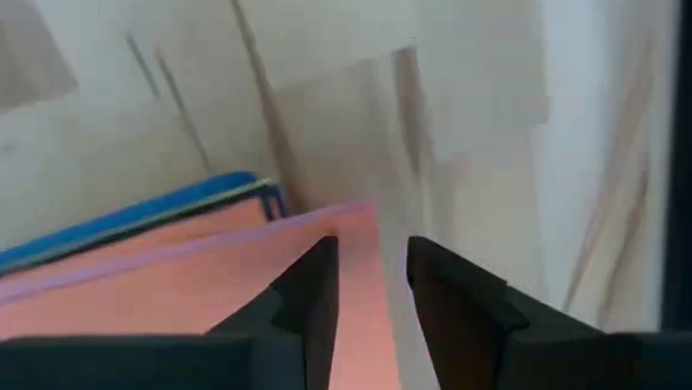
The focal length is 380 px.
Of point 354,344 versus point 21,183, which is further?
point 354,344

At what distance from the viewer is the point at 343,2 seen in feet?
0.33

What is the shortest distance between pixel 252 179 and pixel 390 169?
4.3cm

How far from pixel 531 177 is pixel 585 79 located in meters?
0.04

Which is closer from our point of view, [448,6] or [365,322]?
[448,6]

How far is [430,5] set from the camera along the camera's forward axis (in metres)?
0.11

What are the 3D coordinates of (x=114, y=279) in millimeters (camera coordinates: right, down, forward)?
(-64, 24, 105)

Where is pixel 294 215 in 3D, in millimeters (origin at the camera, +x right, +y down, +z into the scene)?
(-16, 6, 118)

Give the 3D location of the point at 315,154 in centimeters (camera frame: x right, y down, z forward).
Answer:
(-0.9, -1.2, 11.4)

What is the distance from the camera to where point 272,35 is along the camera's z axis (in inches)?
3.93

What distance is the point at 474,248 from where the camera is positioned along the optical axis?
0.14 metres

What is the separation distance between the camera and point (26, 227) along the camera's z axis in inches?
3.88

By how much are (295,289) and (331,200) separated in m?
0.05

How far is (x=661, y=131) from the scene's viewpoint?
14.8cm

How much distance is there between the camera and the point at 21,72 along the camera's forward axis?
3.44 inches

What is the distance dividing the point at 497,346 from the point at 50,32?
114 millimetres

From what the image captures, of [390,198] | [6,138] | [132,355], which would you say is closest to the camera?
[132,355]

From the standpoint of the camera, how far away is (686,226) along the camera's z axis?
0.16 metres

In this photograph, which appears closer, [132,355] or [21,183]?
[132,355]

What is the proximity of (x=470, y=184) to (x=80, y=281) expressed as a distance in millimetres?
122

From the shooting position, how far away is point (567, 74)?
0.13 meters

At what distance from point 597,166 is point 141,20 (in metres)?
0.16

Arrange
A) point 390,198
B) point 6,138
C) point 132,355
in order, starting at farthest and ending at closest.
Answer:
point 390,198, point 6,138, point 132,355
